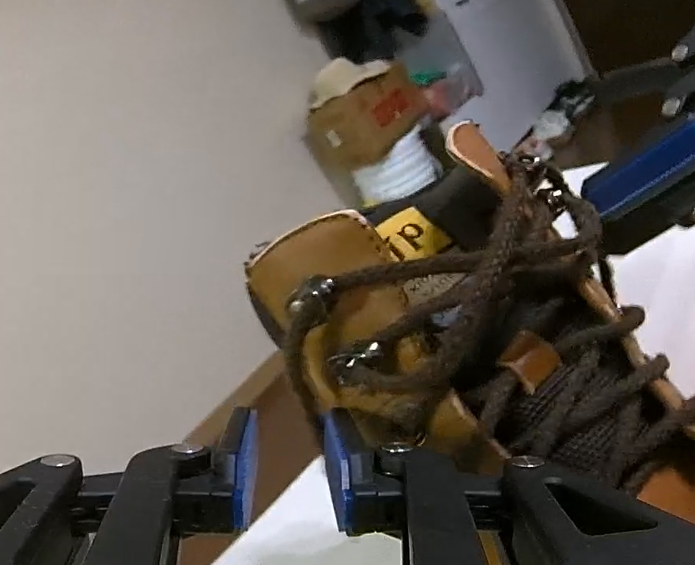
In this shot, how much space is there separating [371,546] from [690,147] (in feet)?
0.88

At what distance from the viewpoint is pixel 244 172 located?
6.782 ft

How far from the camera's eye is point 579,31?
10.568 ft

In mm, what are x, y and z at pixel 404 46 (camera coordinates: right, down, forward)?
(265, -1030, 2450)

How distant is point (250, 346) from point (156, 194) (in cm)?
62.0

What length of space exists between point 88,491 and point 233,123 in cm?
207.4

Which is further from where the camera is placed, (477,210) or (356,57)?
(356,57)

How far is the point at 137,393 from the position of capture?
175.2cm

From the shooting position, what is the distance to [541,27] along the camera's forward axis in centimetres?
302.4

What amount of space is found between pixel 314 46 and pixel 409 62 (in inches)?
17.36

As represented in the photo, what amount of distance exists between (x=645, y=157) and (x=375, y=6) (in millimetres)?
2391

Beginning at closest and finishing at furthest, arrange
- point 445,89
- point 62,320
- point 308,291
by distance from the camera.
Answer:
point 308,291
point 62,320
point 445,89

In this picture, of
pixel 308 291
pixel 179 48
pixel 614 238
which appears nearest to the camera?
pixel 308 291

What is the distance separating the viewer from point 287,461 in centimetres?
160.7

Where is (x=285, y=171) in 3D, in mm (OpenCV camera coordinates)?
(-228, -417, 2190)

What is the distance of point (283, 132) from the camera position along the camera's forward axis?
218.9 cm

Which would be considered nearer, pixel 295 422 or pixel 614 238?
pixel 614 238

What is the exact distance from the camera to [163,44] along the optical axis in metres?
1.85

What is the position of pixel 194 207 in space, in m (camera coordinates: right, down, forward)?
(-0.508, -0.251, 1.926)

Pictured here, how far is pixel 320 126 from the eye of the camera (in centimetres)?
213.9

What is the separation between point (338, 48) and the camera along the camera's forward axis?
241.4 cm

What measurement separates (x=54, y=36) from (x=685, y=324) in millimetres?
1863

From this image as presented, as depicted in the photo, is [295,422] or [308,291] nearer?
[308,291]
